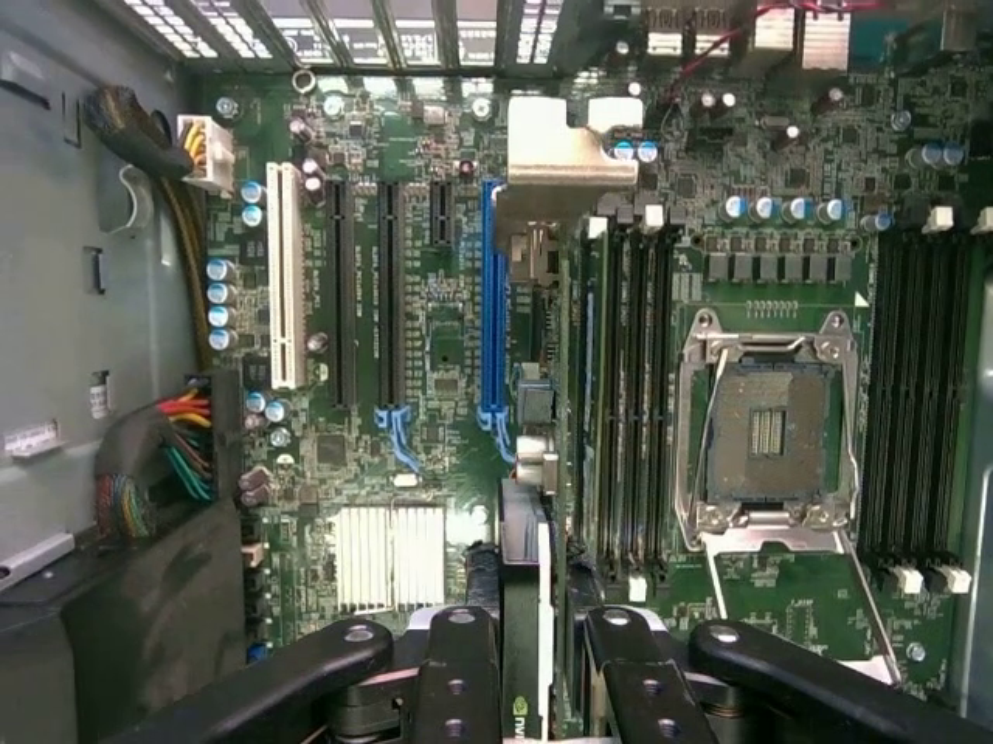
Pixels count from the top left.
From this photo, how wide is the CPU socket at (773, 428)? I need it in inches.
Approx. 3 inches.

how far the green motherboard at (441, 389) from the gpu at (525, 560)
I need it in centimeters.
Approx. 13 centimeters.

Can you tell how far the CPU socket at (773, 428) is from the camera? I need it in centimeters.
Approx. 26 centimeters.

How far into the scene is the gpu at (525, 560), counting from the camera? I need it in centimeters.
Approx. 13 centimeters.

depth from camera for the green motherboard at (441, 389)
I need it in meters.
Approx. 0.25 meters.

